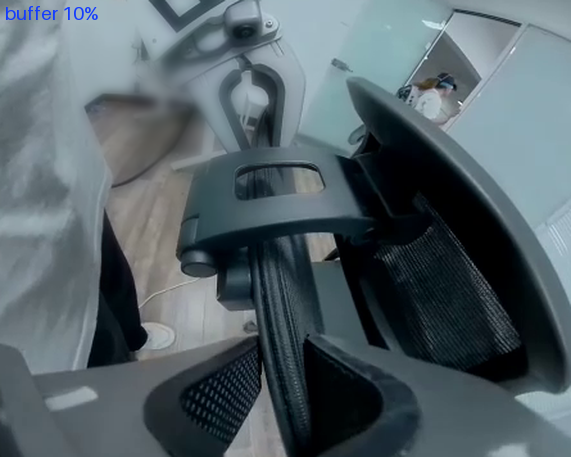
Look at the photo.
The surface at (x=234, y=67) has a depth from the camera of 0.14 m.
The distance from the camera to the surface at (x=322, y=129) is 2.54 m.
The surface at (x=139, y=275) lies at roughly 0.92 m from the camera.
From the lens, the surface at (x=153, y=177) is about 1.37 m away.
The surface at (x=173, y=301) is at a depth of 0.92 m.
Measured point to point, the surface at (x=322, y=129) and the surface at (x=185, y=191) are 2.02 m apart.
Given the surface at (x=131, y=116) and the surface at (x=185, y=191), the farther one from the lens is the surface at (x=131, y=116).
